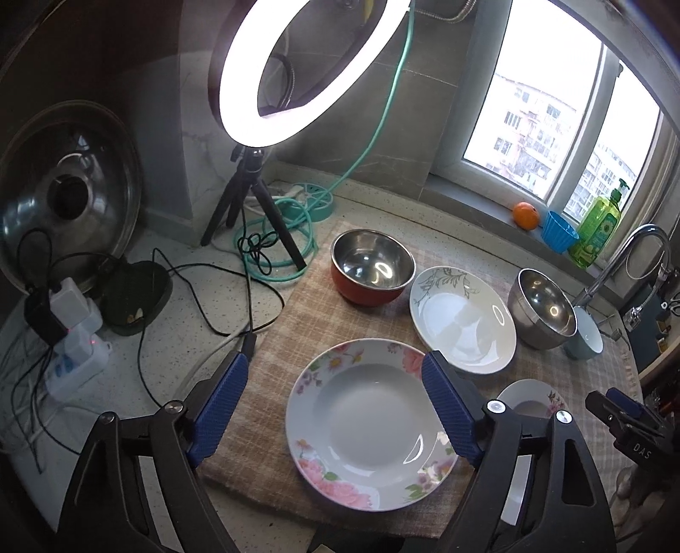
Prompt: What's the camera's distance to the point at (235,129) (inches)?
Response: Looking through the camera, the point at (235,129) is about 7.0 inches away.

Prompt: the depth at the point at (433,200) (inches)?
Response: From the lens, the point at (433,200) is about 21.1 inches away.

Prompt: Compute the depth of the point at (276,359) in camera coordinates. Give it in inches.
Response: From the viewpoint of this photo, the point at (276,359) is 10.7 inches away.

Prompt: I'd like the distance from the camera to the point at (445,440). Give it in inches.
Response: The camera sees the point at (445,440) at a depth of 8.4 inches.

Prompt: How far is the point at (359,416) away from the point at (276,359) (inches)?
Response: The point at (359,416) and the point at (276,359) are 4.2 inches apart.

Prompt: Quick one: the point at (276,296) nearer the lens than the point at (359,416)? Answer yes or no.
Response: no

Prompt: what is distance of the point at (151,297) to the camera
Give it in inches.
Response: The point at (151,297) sits 12.2 inches from the camera.

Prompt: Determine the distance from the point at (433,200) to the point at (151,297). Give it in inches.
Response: As the crow flies, the point at (433,200) to the point at (151,297) is 22.6 inches.

